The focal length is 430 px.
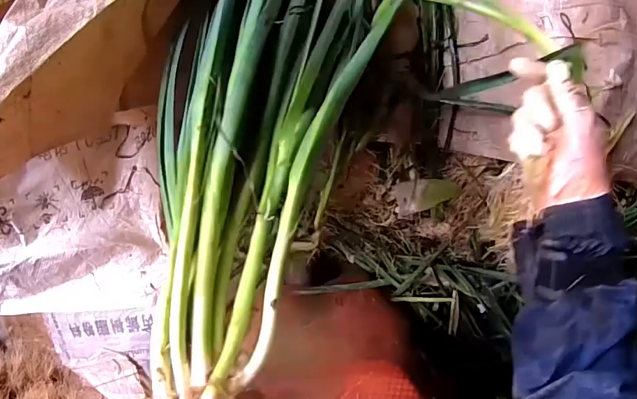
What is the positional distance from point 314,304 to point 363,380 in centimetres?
24.9

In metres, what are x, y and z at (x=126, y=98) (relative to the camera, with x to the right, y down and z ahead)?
(-0.211, -0.115, 0.431)

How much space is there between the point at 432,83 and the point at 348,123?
117mm

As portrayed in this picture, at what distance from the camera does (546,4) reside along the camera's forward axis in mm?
391

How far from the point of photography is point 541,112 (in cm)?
28.7

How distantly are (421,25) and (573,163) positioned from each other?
0.299 m

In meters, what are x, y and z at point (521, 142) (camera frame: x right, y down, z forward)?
(0.157, -0.048, 0.306)

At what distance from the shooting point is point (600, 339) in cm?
22.5

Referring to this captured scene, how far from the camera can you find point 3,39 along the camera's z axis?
297mm

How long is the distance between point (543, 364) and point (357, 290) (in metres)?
0.524

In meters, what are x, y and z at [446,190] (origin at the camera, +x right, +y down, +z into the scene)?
(0.159, -0.013, 0.518)

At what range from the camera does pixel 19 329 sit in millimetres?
1109

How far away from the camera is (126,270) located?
487 mm

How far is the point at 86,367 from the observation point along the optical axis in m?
1.111

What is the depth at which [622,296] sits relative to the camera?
0.228m

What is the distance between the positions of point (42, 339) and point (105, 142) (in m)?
1.024

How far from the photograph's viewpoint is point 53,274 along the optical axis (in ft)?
1.547
